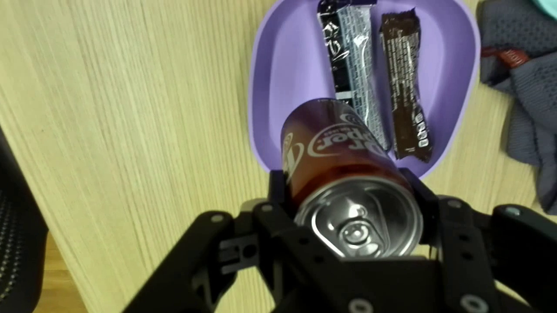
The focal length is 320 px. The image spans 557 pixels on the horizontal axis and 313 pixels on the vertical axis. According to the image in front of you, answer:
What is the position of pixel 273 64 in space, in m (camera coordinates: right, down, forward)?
(-0.007, -0.078, 0.281)

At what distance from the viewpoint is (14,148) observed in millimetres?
316

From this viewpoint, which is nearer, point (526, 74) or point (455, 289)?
point (455, 289)

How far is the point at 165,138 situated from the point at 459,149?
0.30m

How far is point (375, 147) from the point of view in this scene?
0.15 meters

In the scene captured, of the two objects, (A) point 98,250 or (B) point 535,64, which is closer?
(B) point 535,64

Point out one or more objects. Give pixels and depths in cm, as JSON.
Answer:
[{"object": "can", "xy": [341, 152], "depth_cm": 14.1}, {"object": "purple plate", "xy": [296, 65], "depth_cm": 28.2}, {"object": "brown wrapped bar", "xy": [402, 82], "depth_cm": 25.9}, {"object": "black-and-silver wrapped bar", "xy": [359, 56], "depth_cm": 25.4}]

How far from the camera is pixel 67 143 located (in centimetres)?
31.4

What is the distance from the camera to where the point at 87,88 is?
291 millimetres

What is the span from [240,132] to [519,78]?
0.819 ft

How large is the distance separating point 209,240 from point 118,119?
249 mm

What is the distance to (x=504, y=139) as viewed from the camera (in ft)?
1.05

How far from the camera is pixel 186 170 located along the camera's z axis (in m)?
0.33

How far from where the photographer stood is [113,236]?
368 millimetres

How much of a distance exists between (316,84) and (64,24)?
220 millimetres

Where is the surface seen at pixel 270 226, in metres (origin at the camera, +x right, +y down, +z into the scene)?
(-0.004, 0.025, 0.107)

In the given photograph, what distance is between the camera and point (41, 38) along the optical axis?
271 mm

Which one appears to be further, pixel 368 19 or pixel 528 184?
pixel 528 184
